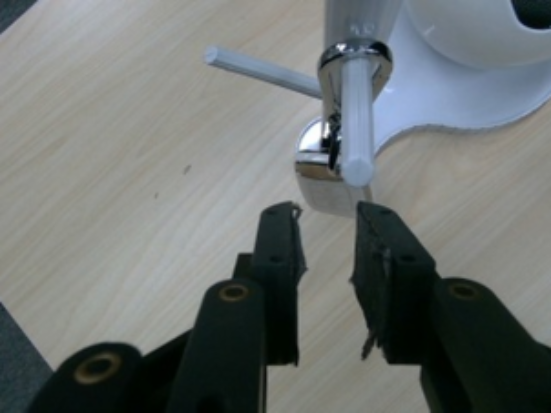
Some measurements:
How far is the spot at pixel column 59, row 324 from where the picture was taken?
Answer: 31.1 cm
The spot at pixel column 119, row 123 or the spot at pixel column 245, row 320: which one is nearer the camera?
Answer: the spot at pixel column 245, row 320
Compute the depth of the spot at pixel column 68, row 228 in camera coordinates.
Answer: 31.7 cm
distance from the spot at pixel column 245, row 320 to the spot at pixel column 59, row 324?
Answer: 31.0 cm
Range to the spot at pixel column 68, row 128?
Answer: 32.4 cm
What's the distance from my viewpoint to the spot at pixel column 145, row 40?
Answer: 32.4 cm
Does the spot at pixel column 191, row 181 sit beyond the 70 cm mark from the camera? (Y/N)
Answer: N
